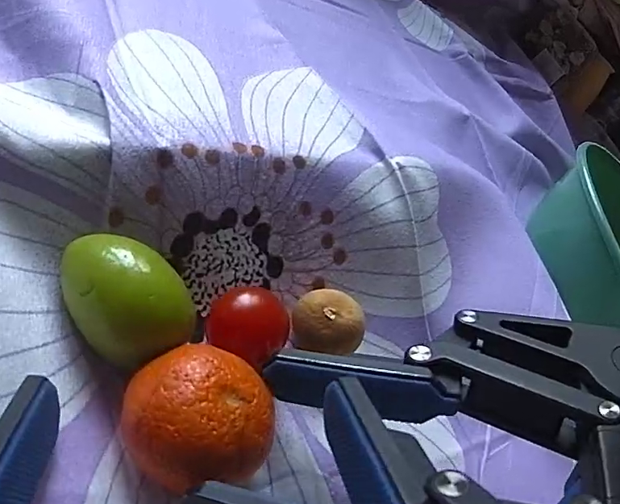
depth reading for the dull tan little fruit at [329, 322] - 17.0 cm.
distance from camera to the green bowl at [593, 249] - 23.6 cm.
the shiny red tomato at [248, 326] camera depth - 15.3 cm.
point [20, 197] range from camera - 12.9 cm.
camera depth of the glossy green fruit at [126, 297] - 12.6 cm.
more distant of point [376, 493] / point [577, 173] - Point [577, 173].
